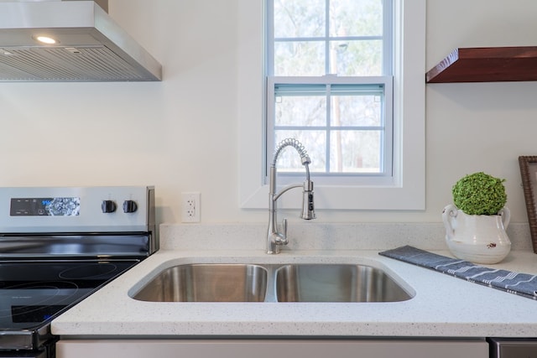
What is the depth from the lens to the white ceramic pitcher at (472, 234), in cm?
99.2
